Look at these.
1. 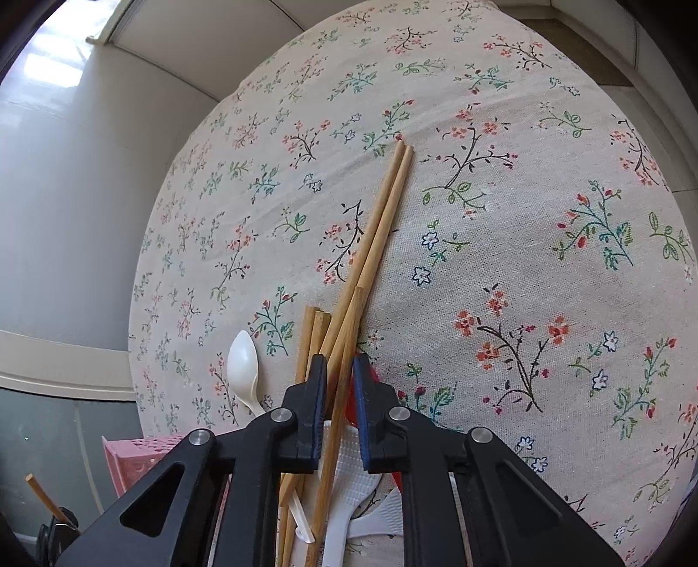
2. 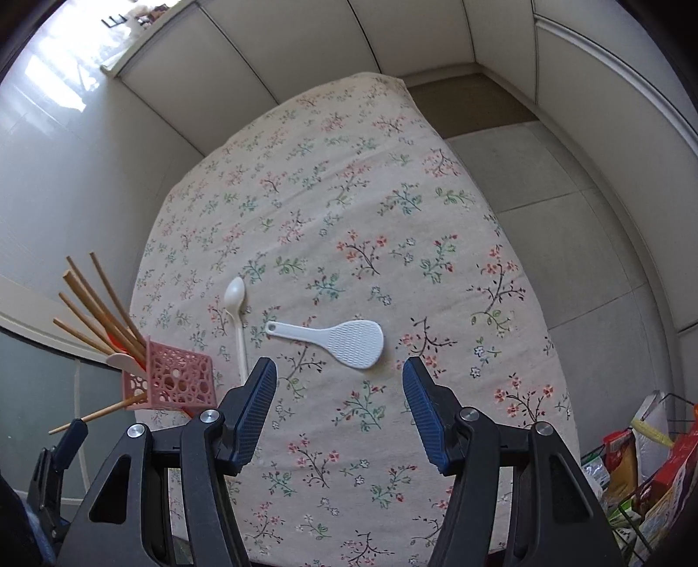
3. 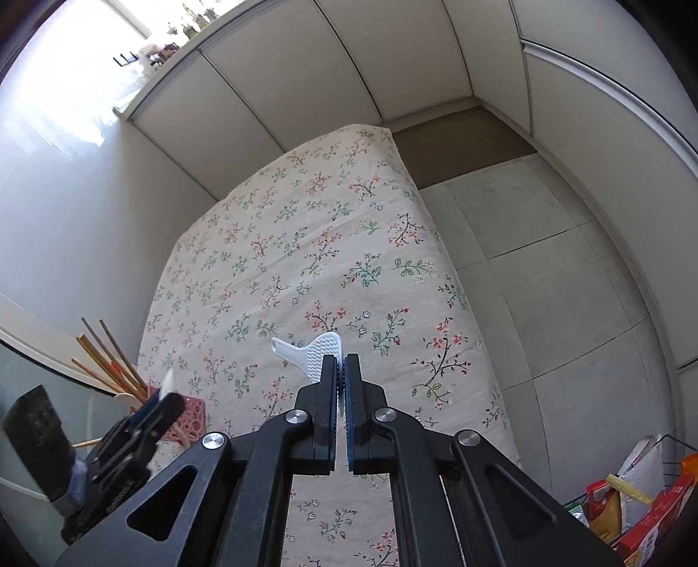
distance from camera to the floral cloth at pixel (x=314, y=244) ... 0.378 m
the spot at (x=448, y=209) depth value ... 0.680 m
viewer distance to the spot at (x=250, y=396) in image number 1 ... 0.163 m
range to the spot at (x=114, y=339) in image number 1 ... 0.388 m
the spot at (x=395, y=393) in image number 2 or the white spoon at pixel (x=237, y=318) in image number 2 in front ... the spot at (x=395, y=393) in image number 2
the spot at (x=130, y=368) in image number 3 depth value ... 0.237 m
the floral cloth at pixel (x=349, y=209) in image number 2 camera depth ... 0.296 m
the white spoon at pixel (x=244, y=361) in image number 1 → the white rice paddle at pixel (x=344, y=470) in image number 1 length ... 0.097 m
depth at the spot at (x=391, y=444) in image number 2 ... 0.203 m
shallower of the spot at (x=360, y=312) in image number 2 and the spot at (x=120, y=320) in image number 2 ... the spot at (x=360, y=312) in image number 2
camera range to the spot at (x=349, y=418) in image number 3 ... 0.081 m
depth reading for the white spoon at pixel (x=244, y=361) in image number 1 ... 0.171 m
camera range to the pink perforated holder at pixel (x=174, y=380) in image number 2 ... 0.243 m
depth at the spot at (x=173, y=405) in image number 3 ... 0.160 m
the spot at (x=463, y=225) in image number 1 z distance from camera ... 0.117 m
